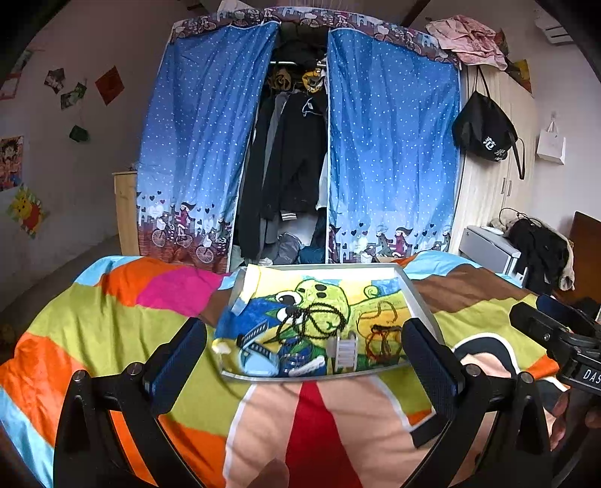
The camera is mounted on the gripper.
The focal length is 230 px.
dist the surface at column 293, row 234 to the surface at column 329, row 363: 49.7 in
the surface at column 329, row 363 distance to camera: 12.5 in
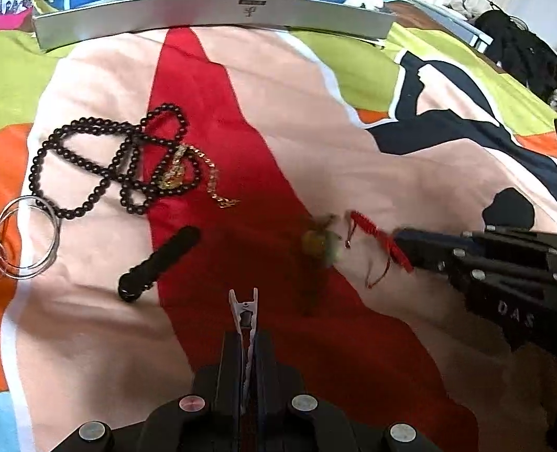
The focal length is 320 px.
dist the surface at column 67, row 318 to the surface at column 19, row 42: 10.6 in
the surface at column 19, row 42 distance to camera: 7.4 in
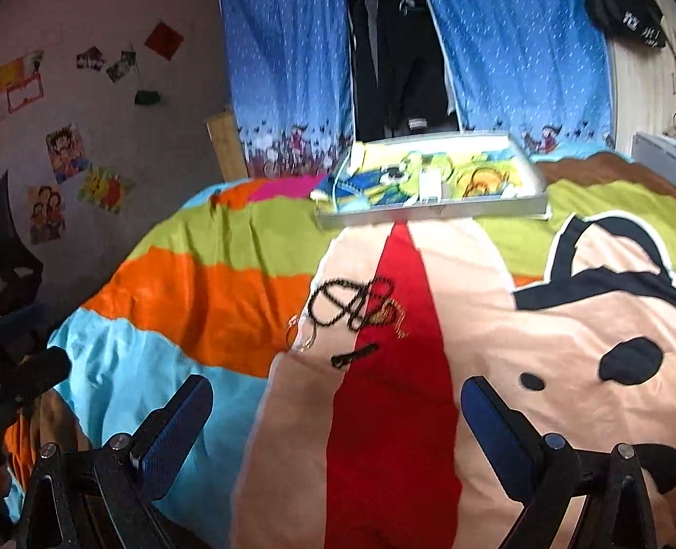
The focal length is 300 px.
dist the surface at column 425, row 476 to the surface at column 381, row 201: 15.6 in
the surface at column 350, row 255 distance to camera: 16.4 in
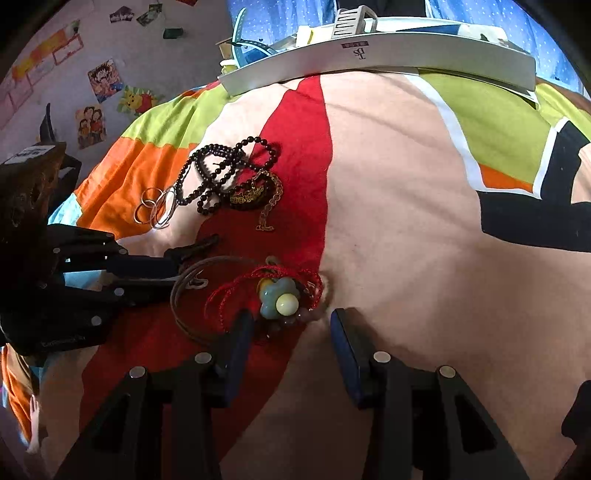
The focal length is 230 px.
dist the surface at column 110, row 167 to the surface at column 426, row 244: 20.7 in
the surface at column 278, row 408 distance to camera: 3.5 in
